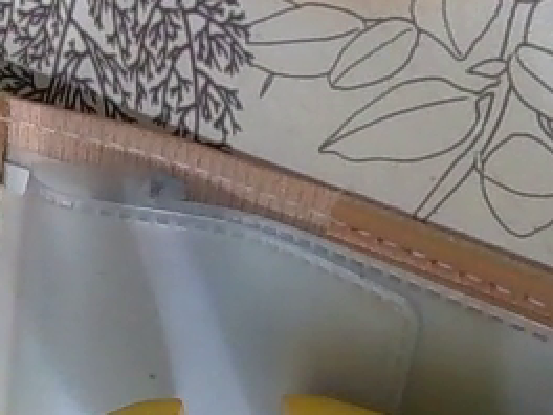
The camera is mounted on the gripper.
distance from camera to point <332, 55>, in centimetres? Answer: Approx. 8.6 cm
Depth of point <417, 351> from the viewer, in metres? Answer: Approx. 0.088 m
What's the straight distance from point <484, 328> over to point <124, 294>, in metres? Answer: Approx. 0.047 m
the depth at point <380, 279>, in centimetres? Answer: Approx. 8.8 cm
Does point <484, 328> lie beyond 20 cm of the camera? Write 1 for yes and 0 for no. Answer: 0
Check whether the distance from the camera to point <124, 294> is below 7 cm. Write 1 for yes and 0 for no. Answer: 0
